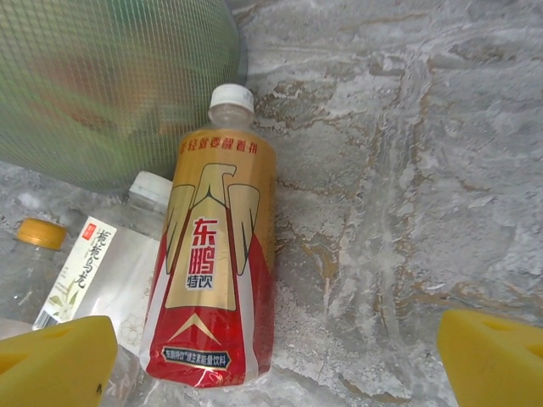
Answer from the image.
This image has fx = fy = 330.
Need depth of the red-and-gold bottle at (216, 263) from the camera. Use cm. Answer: 16.9
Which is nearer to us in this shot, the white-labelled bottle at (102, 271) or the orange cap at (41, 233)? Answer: white-labelled bottle
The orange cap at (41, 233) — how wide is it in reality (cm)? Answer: 1.9
